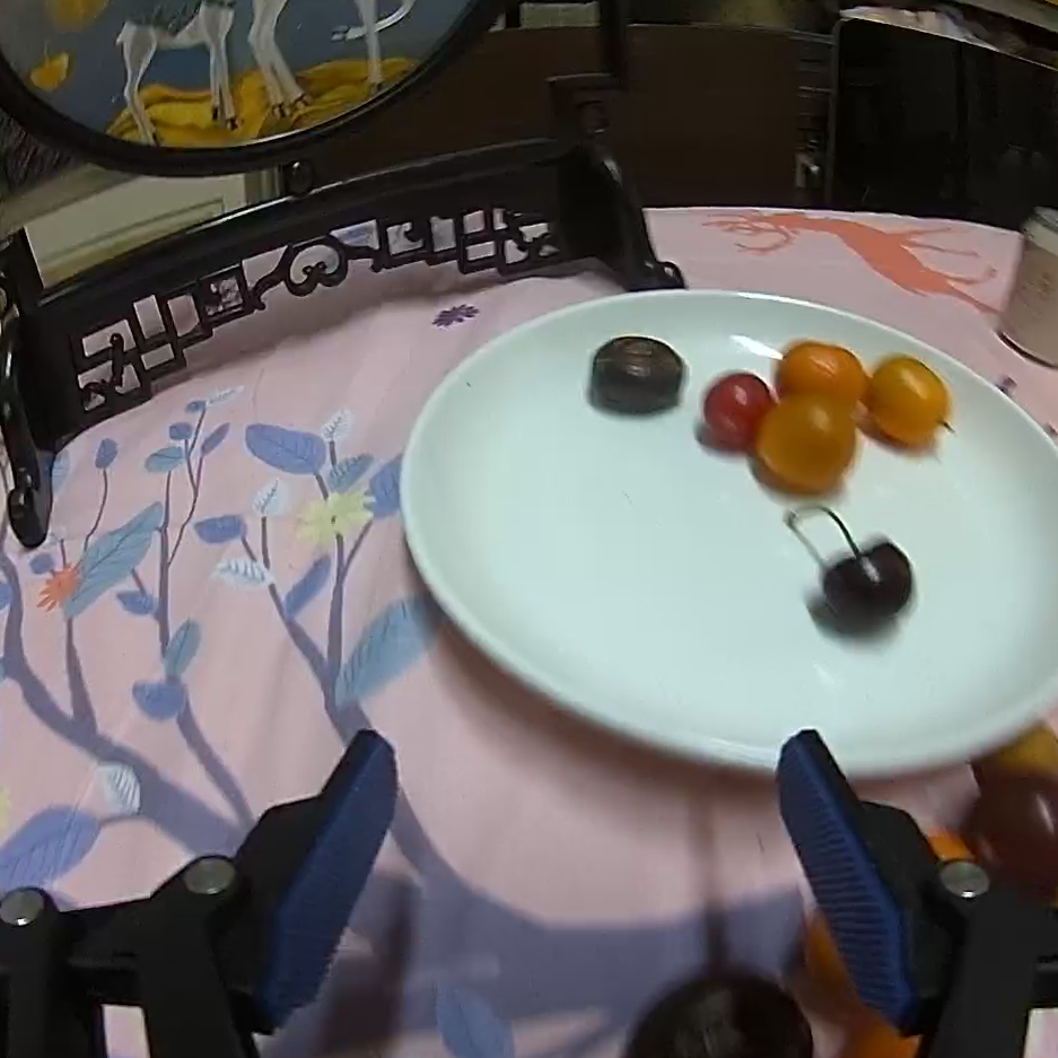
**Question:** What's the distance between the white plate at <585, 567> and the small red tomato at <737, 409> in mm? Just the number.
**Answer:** 90

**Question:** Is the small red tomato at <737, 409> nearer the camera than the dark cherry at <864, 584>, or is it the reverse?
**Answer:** dark cherry

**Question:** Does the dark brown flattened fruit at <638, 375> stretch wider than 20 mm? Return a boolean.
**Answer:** True

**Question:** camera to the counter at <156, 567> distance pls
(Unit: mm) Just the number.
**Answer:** 245

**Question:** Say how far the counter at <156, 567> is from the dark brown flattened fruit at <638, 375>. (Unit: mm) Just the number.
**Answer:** 216

